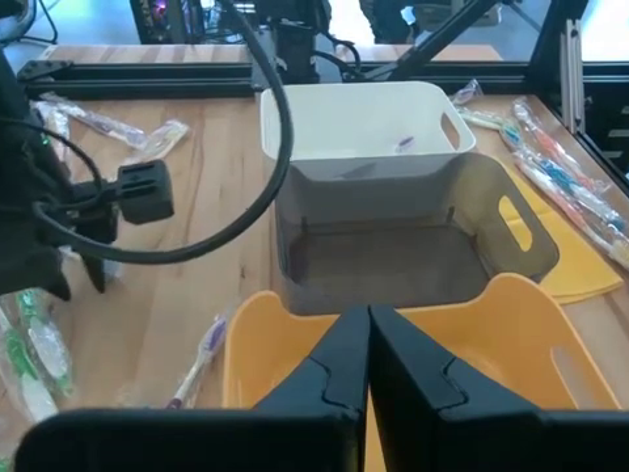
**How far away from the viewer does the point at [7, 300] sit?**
Around 14.0 inches.

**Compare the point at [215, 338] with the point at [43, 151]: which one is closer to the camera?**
The point at [43, 151] is nearer the lens.

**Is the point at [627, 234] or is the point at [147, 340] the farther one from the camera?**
The more distant is the point at [627, 234].

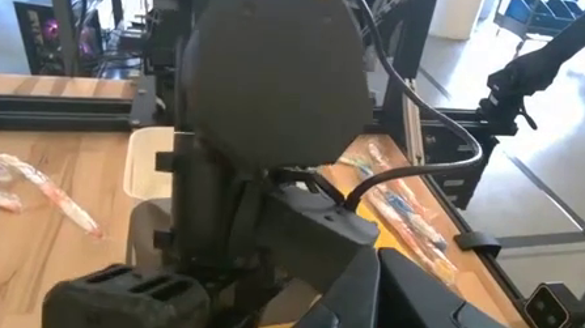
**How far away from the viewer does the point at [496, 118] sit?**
Around 31.8 inches.

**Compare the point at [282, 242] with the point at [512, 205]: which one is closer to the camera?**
The point at [282, 242] is nearer the lens.

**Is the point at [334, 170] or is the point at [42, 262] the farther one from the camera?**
The more distant is the point at [334, 170].

